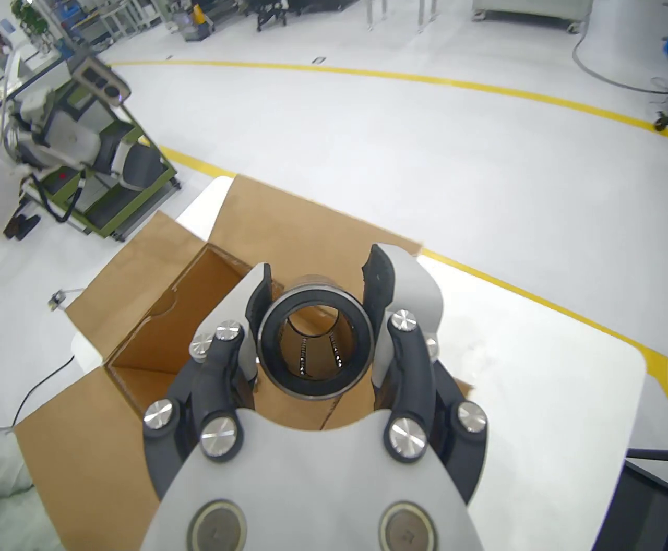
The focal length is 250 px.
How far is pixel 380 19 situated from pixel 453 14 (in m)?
0.796

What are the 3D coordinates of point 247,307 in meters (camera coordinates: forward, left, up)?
(0.100, 0.031, -0.017)

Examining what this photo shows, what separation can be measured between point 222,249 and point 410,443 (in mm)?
384

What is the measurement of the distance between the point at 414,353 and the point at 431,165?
1.554m

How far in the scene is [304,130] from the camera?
1.753 metres

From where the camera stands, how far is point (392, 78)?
6.298ft

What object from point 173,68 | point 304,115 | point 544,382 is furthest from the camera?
point 173,68

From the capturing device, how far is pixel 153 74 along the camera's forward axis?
2894 millimetres

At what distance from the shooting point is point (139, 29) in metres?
3.910

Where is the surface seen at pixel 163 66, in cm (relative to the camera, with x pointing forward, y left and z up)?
(296.7, 204.2, 251.9)

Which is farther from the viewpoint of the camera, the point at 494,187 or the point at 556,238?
the point at 494,187

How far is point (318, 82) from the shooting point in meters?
2.068

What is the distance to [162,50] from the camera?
3339 millimetres

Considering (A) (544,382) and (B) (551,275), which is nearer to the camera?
(A) (544,382)

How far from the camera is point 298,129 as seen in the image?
1772 millimetres

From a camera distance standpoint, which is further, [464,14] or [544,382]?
[464,14]

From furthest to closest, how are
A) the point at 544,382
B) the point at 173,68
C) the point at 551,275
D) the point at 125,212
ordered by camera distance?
the point at 173,68 → the point at 125,212 → the point at 551,275 → the point at 544,382

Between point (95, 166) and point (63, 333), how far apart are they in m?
1.666

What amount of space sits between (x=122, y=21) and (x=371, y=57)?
15.419ft

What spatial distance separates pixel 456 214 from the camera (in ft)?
3.960

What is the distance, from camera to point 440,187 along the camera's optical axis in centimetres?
130.8

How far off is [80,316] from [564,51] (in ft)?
11.165

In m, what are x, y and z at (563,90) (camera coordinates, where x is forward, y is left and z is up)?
(1.562, -1.700, 1.239)
